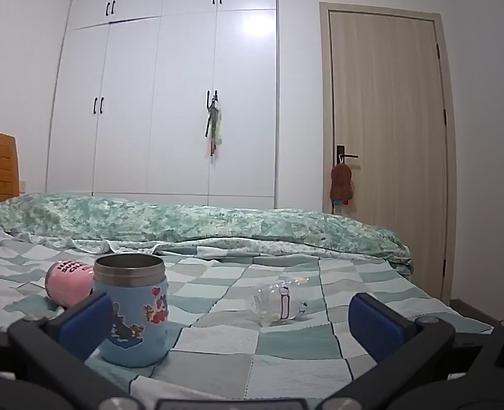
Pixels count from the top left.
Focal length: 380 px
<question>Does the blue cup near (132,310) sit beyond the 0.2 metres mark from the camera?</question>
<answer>yes</answer>
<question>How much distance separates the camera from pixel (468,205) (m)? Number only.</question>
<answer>2.17</answer>
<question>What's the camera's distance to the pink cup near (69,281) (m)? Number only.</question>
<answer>0.51</answer>
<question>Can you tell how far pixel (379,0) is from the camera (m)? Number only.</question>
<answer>2.36</answer>
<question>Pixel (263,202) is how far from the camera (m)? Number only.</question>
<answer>2.41</answer>
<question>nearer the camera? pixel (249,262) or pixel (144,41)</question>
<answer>pixel (249,262)</answer>
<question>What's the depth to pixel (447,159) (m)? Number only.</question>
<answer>2.30</answer>
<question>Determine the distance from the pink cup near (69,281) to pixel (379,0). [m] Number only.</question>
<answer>2.72</answer>
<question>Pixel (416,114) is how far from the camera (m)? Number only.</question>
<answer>2.33</answer>
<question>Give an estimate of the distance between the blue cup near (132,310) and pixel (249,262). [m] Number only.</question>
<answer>0.79</answer>
